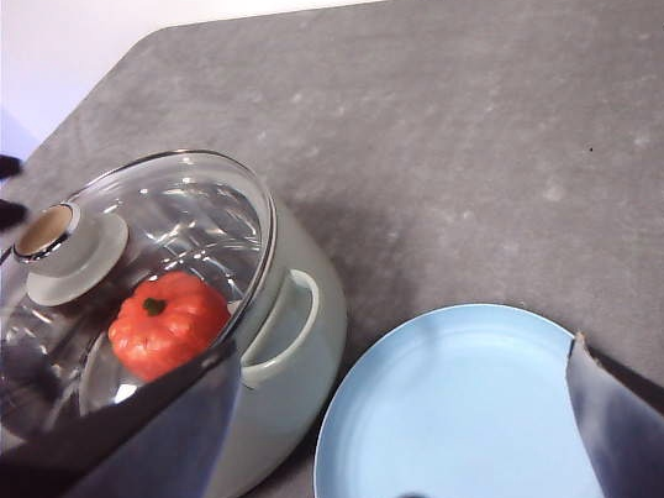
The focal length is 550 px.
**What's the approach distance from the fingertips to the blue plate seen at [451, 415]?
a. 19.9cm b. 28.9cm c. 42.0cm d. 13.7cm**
a

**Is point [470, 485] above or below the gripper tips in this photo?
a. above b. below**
b

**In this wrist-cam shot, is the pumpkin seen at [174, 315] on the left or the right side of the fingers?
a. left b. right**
a

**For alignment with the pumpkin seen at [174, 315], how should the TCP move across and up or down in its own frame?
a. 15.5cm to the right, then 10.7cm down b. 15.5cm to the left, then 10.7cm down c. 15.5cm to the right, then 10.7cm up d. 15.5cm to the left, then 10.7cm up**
b

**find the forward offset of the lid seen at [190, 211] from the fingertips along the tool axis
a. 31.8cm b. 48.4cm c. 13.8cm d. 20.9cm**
a

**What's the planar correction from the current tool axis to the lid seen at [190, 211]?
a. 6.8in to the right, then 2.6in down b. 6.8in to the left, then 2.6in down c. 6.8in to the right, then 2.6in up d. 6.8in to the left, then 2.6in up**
b

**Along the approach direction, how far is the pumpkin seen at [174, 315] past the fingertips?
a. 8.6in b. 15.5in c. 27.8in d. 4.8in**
a

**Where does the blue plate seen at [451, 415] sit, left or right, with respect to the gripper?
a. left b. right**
b

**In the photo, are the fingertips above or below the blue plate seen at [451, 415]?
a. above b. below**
a

